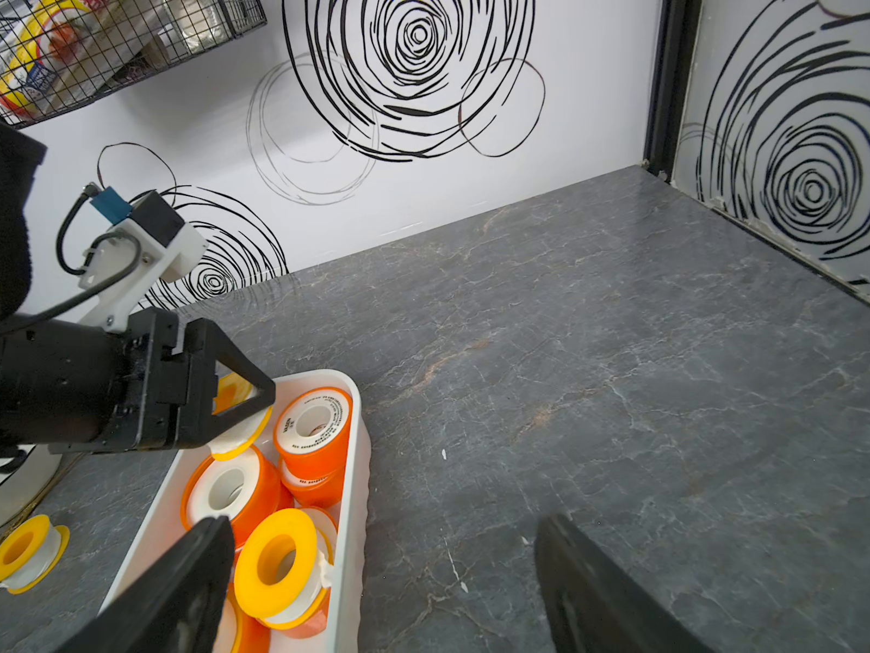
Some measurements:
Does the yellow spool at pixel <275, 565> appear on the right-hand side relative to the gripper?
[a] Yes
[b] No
b
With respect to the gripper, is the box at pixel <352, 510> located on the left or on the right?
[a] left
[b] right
a
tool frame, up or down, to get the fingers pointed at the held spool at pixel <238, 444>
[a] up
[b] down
b
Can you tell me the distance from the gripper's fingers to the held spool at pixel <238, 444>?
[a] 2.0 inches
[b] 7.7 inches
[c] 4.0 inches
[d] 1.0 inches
b
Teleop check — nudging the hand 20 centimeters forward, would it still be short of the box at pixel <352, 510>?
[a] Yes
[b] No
b
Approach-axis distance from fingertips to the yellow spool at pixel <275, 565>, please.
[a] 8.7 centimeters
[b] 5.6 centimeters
a
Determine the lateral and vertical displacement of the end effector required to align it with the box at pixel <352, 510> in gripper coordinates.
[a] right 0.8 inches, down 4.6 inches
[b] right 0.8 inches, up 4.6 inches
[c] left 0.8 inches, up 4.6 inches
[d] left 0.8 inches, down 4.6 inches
d
